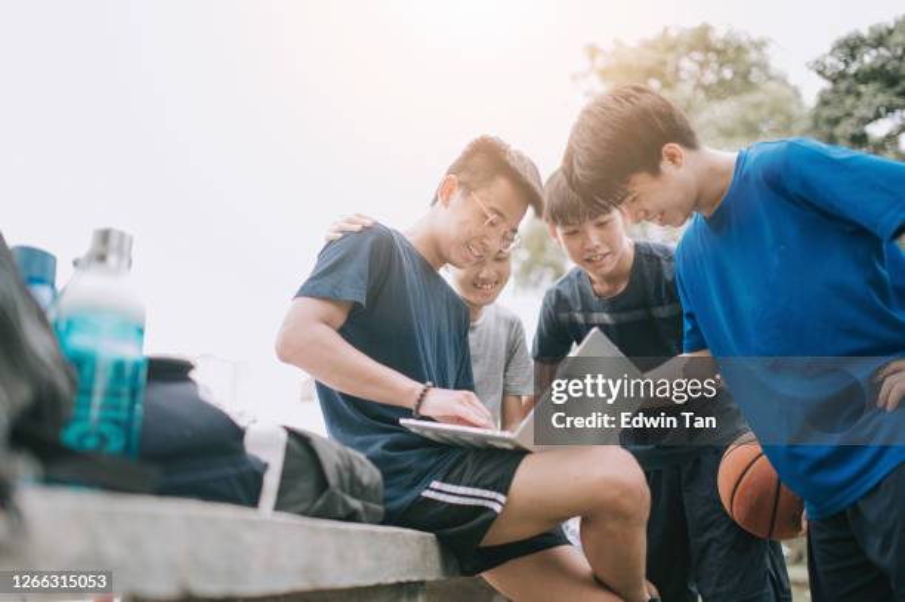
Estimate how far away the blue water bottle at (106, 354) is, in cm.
111.3
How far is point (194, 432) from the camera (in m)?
1.21
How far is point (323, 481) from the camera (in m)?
1.49
